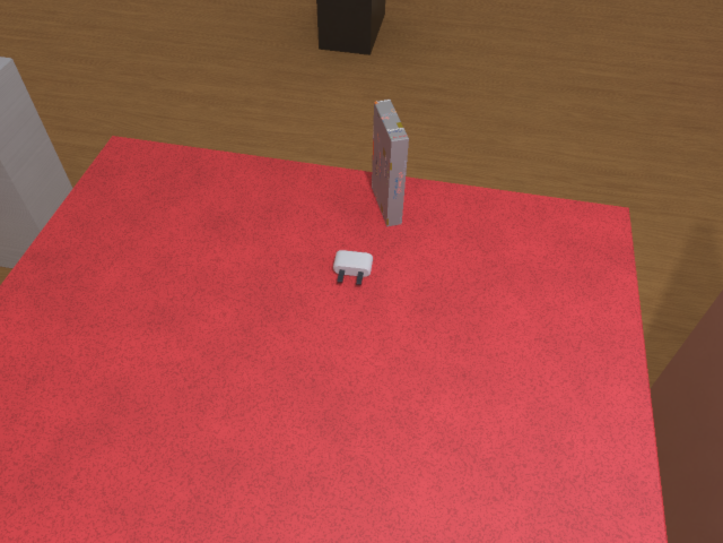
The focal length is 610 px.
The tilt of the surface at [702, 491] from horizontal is 90 degrees.
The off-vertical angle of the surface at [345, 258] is 88 degrees.
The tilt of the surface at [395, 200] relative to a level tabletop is 90 degrees.
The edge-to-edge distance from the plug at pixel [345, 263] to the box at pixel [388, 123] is 6.3 cm.
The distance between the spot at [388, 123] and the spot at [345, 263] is 16.5 cm.
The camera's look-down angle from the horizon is 50 degrees.
